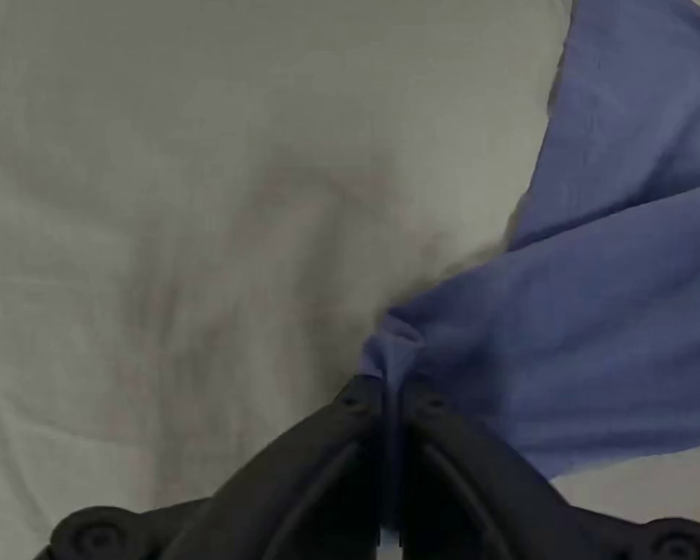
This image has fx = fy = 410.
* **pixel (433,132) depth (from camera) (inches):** 5.8
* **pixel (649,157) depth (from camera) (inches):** 6.0
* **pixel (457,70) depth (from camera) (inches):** 6.2
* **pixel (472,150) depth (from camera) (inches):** 5.8
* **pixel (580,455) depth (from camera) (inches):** 5.0
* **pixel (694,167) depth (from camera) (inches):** 6.0
